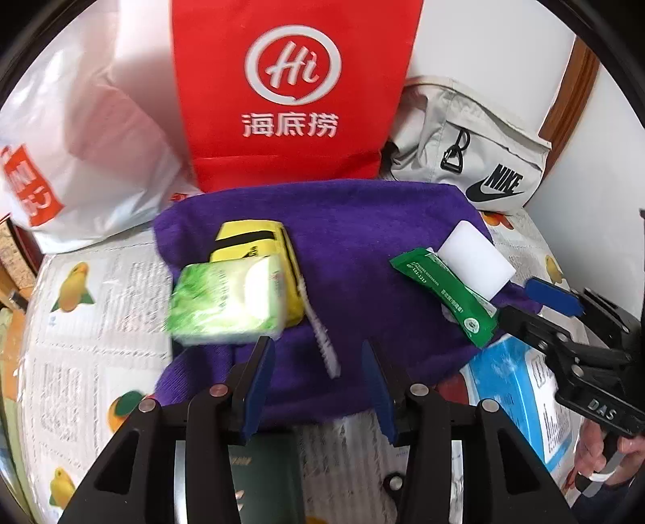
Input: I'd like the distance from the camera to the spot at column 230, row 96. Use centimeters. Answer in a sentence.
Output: Looking through the camera, the spot at column 230, row 96 is about 17.6 cm away.
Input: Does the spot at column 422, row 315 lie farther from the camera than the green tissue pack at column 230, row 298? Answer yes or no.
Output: Yes.
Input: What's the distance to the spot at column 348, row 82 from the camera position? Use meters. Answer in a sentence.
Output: The spot at column 348, row 82 has a depth from the camera of 0.179 m.
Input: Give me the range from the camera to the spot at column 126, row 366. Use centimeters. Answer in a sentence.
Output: Along the camera's viewing axis, the spot at column 126, row 366 is 15.8 cm out.
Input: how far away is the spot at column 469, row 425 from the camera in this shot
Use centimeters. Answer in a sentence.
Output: From the lens, the spot at column 469, row 425 is about 6.1 cm away.
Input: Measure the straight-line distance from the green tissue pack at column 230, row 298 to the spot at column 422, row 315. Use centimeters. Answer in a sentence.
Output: The actual distance between the green tissue pack at column 230, row 298 and the spot at column 422, row 315 is close to 17.3 cm.
